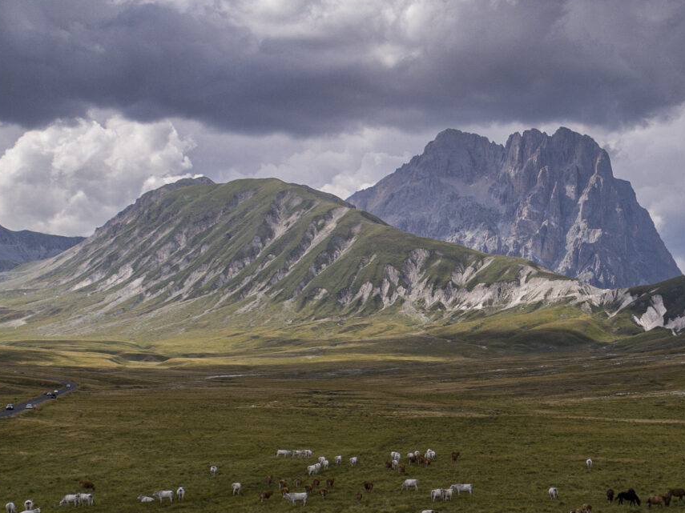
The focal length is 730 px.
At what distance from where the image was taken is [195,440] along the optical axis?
84463 millimetres

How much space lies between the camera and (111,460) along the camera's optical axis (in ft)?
242

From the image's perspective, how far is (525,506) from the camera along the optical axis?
46464 millimetres

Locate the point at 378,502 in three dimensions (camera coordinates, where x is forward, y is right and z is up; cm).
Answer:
(5117, 278, -1753)

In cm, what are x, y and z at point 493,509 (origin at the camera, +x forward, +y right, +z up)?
(4655, 998, -1708)

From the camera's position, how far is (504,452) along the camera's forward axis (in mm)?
68499

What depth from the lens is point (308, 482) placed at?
59.5 m

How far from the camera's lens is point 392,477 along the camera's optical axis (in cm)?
5967

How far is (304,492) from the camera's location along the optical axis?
54707 mm

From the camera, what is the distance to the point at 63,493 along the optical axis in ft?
200

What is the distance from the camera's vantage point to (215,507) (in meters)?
53.2
